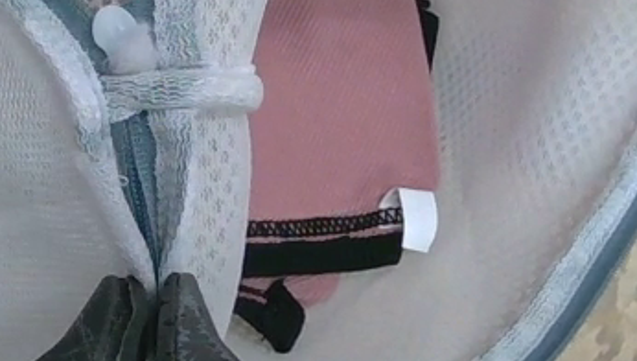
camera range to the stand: No stand in this image.
